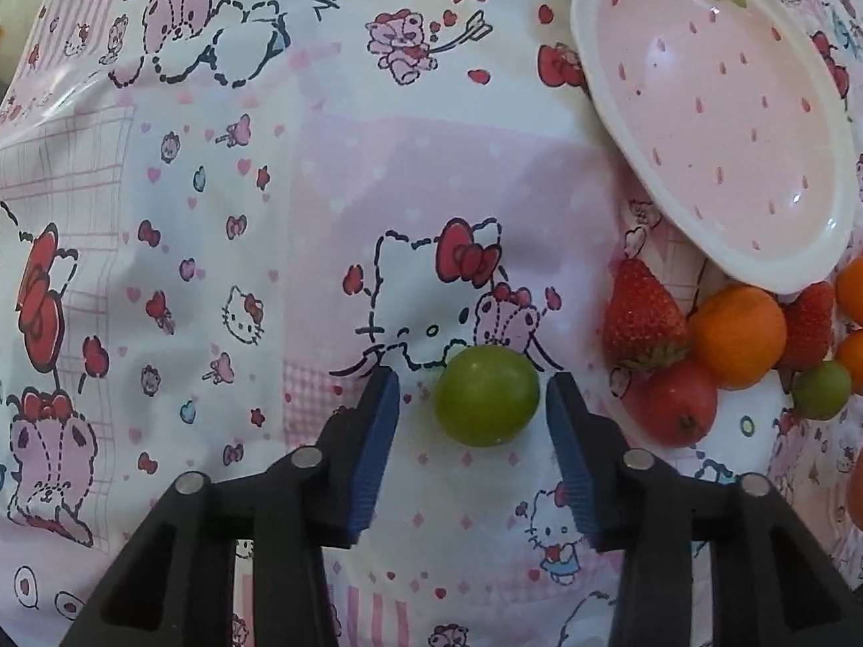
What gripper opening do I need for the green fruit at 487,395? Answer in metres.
Edge to edge, the green fruit at 487,395 spans 0.031 metres.
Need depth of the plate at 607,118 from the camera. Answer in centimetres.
The range from the camera to the plate at 607,118 is 12.9 centimetres.
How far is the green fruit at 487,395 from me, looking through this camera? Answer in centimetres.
Along the camera's viewing axis, the green fruit at 487,395 is 11.7 centimetres out.
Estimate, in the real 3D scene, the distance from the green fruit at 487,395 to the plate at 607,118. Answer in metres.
The straight-line distance between the green fruit at 487,395 and the plate at 607,118 is 0.101 metres.
